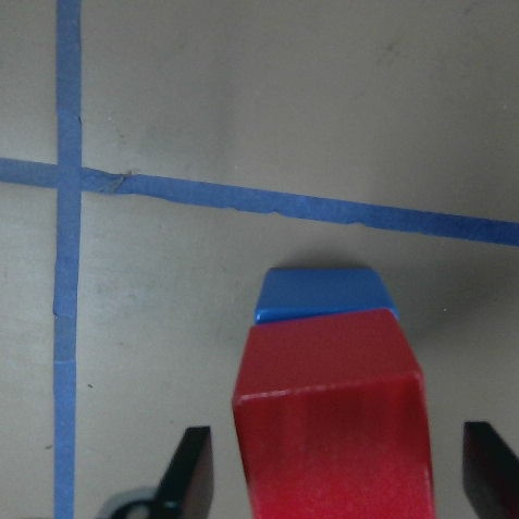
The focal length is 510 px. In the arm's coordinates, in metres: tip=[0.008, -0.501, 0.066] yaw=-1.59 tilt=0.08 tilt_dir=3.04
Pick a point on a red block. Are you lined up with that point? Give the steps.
Red block: pixel (329, 418)
Where the gripper would land: (335, 443)
Offset right in the image ≈ -0.002 m
Offset up in the image ≈ 0.023 m
Image right, in the arm's axes = (cos(yaw), sin(yaw)) = (cos(-1.59), sin(-1.59)) = (-0.019, -1.000)
Image up, in the arm's axes = (-sin(yaw), cos(yaw)) = (1.000, -0.019)
Move = offset right × image right + offset up × image up = -0.002 × (-0.019, -1.000) + 0.023 × (1.000, -0.019) = (0.023, 0.002) m
New position = tip + move = (0.008, -0.501) + (0.023, 0.002) = (0.031, -0.499) m
Distance to move = √(0.023² + 0.002²) = 0.023 m
Lined up (within 0.02 m)? 0.023 ≥ 0.02, so no
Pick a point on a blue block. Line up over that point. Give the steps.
Blue block: pixel (324, 294)
Where the gripper would land: (335, 443)
Offset right in the image ≈ -0.001 m
Offset up in the image ≈ 0.039 m
Image right, in the arm's axes = (cos(yaw), sin(yaw)) = (cos(-1.59), sin(-1.59)) = (-0.019, -1.000)
Image up, in the arm's axes = (-sin(yaw), cos(yaw)) = (1.000, -0.019)
Move = offset right × image right + offset up × image up = -0.001 × (-0.019, -1.000) + 0.039 × (1.000, -0.019) = (0.039, 0.000) m
New position = tip + move = (0.008, -0.501) + (0.039, 0.000) = (0.047, -0.501) m
Distance to move = √(0.039² + 0.000²) = 0.039 m
Lined up to begin with (within 0.02 m)? 0.039 ≥ 0.02, so no
